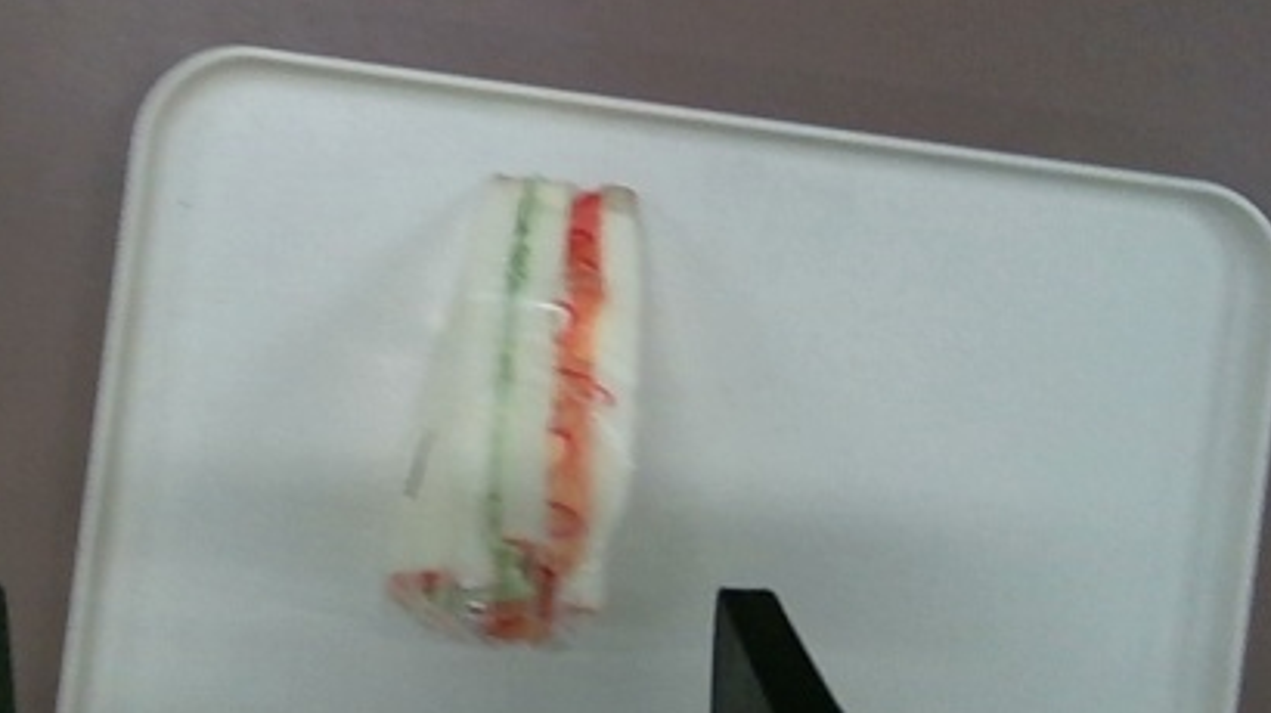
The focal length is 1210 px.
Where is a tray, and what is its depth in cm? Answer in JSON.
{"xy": [959, 392], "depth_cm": 39.5}
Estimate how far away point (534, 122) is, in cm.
39.0
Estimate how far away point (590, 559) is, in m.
0.33
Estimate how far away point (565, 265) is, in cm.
37.1
